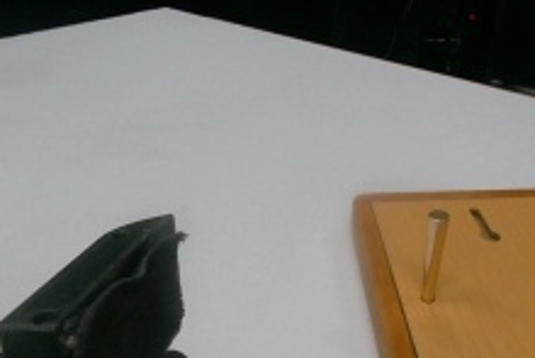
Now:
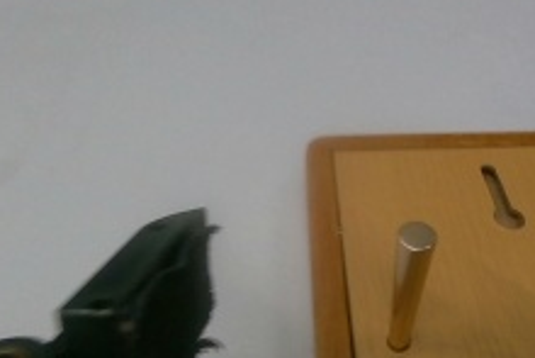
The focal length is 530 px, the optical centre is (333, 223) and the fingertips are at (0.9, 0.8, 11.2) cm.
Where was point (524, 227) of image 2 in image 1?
[500, 241]
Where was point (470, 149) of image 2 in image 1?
[461, 200]
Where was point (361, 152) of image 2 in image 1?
[389, 202]
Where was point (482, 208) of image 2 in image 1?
[472, 231]
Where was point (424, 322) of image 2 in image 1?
[441, 287]
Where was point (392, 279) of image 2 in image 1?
[420, 266]
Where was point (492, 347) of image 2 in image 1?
[486, 300]
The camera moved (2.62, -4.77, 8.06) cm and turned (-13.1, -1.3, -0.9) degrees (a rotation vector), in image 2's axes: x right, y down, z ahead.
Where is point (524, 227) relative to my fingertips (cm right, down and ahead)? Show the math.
In image 1: (500, 241)
Lens distortion: small
With the camera's turn undone = (500, 241) rotated by (13.1, 1.3, 0.9) degrees = (517, 121)
Disparity in y = 121 - 227 = -106 px
Pixels from centre = 121 - 223 = -102 px
Depth = (focal length * move down - pixels from centre * move ahead) / disparity = (530 * (-4.77) - (-102) * 8.06) / (-106) = (-2528.1 - (-822.12)) / (-106) = -1705.98 / (-106) = 16.1 cm
Right of the camera = (x - centre x) * depth / focal length = (524 - 333) * 16.1 / 530 = 5.8 cm
Down from the camera = (y - centre y) * depth / focal length = (227 - 223) * 16.1 / 530 = 0.1 cm
From the fingertips = (right, down, depth) - fingertips = (5.8, 0.1, 16.1) - (0.9, 0.8, 11.2) = (4.9, -0.7, 4.9) cm
Is that point where the fingertips would close? no
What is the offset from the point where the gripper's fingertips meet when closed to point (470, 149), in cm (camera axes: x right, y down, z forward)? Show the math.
In image 1: (461, 200)
Lens distortion: small
With the camera's turn undone = (461, 200) rotated by (13.1, 1.3, 0.9) degrees = (480, 77)
Disparity in y = 77 - 149 = -72 px
Pixels from centre = 77 - 223 = -146 px
Depth = (focal length * move down - pixels from centre * move ahead) / disparity = (530 * (-4.77) - (-146) * 8.06) / (-72) = (-2528.1 - (-1176.76)) / (-72) = -1351.34 / (-72) = 18.8 cm
Right of the camera = (x - centre x) * depth / focal length = (470 - 333) * 18.8 / 530 = 4.9 cm
Down from the camera = (y - centre y) * depth / focal length = (149 - 223) * 18.8 / 530 = -2.6 cm
From the fingertips = (right, down, depth) - fingertips = (4.9, -2.6, 18.8) - (0.9, 0.8, 11.2) = (4.0, -3.4, 7.6) cm
Is that point where the fingertips would close? no
